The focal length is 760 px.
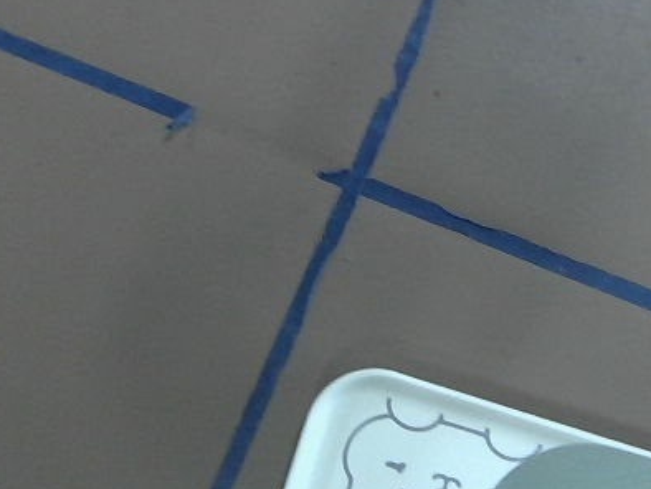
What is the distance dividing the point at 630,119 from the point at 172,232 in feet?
0.77

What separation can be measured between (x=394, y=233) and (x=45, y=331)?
17.7 cm

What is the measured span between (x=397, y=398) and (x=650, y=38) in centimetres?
21.9

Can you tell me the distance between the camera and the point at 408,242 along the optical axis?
1.230ft

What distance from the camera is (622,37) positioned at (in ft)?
1.20

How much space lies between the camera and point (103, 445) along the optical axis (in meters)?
0.39

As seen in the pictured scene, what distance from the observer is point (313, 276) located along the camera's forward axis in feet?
1.24

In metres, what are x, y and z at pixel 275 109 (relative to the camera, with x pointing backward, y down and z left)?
(-0.384, -0.067, 0.025)

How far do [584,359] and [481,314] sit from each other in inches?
2.13

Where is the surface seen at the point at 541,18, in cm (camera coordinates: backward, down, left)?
(-37.2, -11.3, -10.8)

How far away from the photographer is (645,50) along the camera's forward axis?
0.37 m

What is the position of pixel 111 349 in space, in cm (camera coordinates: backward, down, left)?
(-38.8, 5.1, 10.4)

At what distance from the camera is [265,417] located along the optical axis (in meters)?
0.38

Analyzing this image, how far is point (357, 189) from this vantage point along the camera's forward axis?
378mm

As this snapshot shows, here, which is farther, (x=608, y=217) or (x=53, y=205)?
(x=53, y=205)

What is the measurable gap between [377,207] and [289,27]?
10.1 cm

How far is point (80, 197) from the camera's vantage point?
1.289 ft

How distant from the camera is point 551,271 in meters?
0.37

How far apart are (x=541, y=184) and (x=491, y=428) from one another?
0.399 feet

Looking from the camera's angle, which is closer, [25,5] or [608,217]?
[608,217]

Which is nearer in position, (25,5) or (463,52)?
(463,52)
